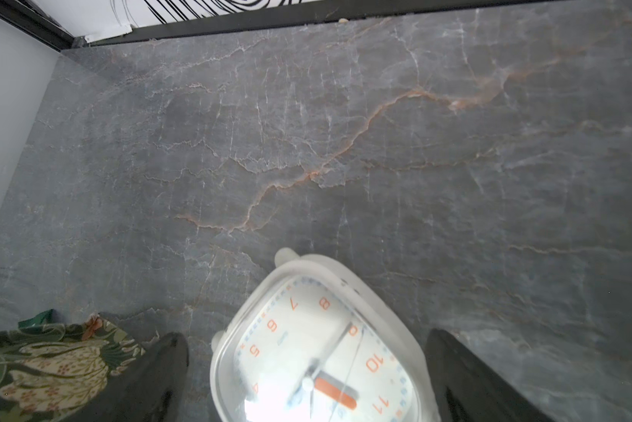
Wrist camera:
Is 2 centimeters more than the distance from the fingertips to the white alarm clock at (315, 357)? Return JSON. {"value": false}
